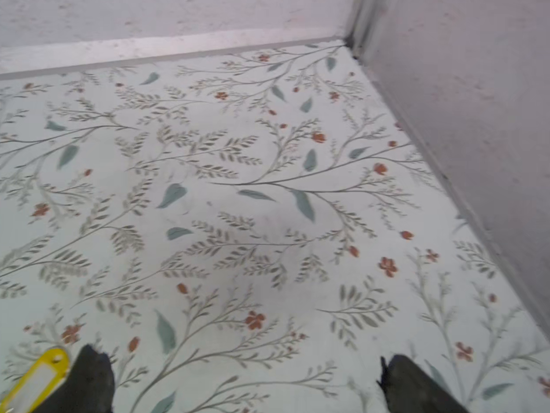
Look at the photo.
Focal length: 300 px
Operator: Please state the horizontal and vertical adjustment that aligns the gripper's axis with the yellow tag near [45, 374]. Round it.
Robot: It's 14 centimetres left and 11 centimetres down.
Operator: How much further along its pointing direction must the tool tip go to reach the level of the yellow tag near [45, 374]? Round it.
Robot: 7 centimetres or so.
